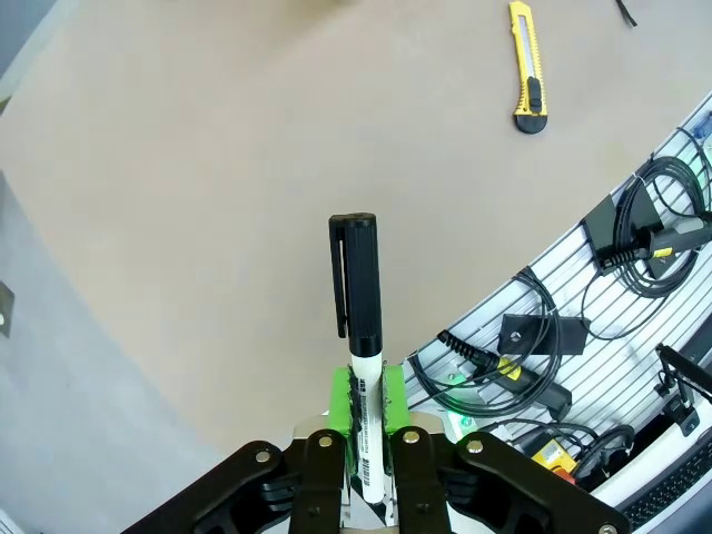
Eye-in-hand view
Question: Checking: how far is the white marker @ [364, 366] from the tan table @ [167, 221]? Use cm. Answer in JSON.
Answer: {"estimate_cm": 34.9}

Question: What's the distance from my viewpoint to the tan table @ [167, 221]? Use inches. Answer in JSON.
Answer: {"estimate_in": 15.9}

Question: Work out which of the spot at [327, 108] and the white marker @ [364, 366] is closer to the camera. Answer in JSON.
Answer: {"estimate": "white marker @ [364, 366]"}

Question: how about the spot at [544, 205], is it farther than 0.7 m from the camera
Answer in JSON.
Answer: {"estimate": false}

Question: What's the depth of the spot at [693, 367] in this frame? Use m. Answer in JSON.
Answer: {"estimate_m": 0.406}

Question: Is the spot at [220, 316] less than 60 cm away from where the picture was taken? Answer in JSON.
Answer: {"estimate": true}

